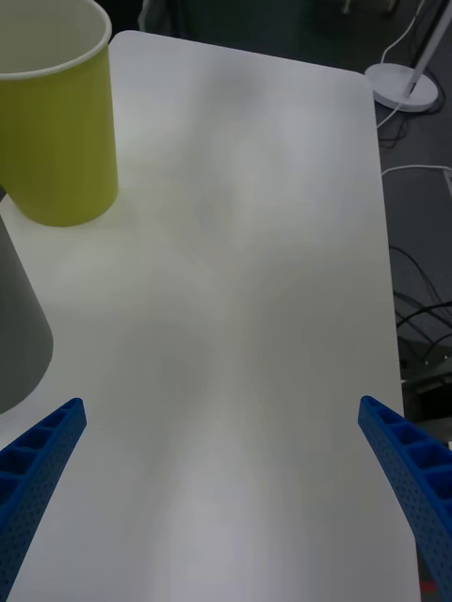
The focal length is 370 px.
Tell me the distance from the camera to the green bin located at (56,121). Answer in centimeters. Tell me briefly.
40.1 centimeters, roughly.
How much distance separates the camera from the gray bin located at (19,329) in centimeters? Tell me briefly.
That's 34.4 centimeters.
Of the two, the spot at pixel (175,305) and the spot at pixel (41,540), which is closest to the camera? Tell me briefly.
Should be the spot at pixel (41,540).
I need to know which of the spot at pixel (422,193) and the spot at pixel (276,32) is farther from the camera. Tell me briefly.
The spot at pixel (276,32) lies farther out.
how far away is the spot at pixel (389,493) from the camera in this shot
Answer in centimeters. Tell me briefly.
It's roughly 40.3 centimeters from the lens.
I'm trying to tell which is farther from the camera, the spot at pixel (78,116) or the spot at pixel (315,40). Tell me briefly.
Looks like the spot at pixel (315,40).
